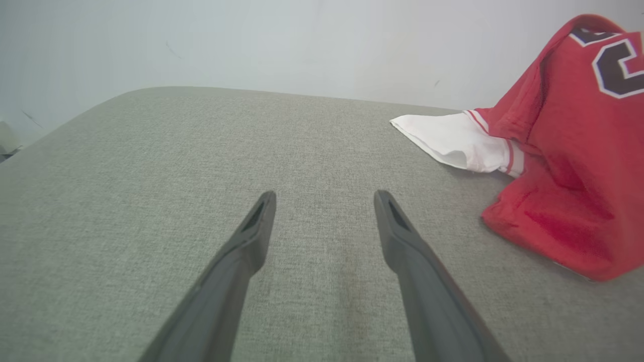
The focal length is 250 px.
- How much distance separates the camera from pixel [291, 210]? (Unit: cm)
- About 18.8 cm from the camera.
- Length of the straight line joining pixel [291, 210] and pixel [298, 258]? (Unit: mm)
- It comes to 41 mm.
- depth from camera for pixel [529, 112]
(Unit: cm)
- About 20.5 cm from the camera.
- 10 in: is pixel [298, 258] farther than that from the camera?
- no
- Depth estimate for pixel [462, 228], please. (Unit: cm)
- Roughly 18.6 cm from the viewpoint.
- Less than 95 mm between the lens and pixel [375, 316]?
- no
